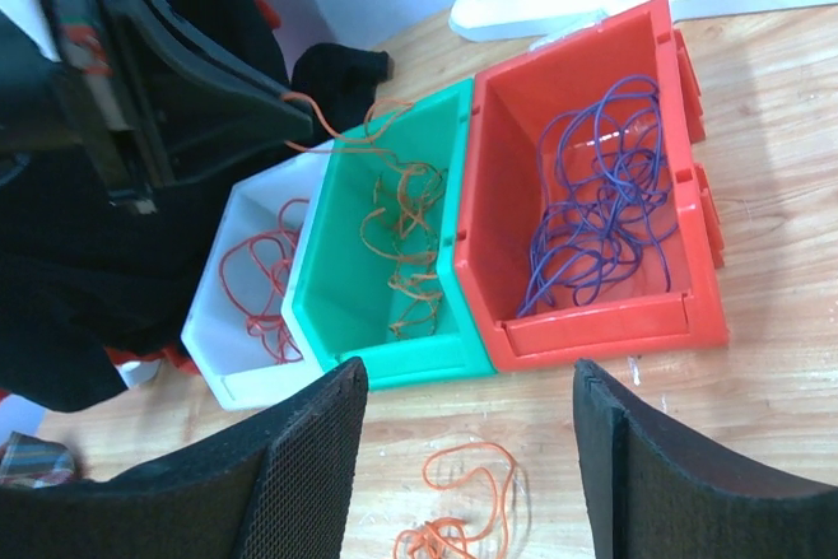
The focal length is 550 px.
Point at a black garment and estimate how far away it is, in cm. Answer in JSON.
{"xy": [79, 273], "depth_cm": 37.2}
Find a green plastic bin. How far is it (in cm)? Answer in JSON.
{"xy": [345, 304], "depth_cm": 36.4}
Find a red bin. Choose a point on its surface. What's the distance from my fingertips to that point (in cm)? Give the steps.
Where the fingertips would meet: pixel (471, 374), depth ≈ 14.9 cm
Red bin: pixel (642, 318), depth ≈ 25.6 cm
Ahead = object depth − fingertip depth = 25.6 − 14.9 = 10.7 cm
Right of the fingertips ≈ 7.6 cm
Down from the fingertips ≈ -1.2 cm
Total distance = √(ahead² + right² + down²) = √(10.7² + 7.6² + (-1.2)²) = 13.2 cm
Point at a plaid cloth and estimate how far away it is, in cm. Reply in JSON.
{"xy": [31, 464], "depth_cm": 53.5}
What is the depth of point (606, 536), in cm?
10.3
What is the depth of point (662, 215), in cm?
31.5
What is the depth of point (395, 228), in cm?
42.5
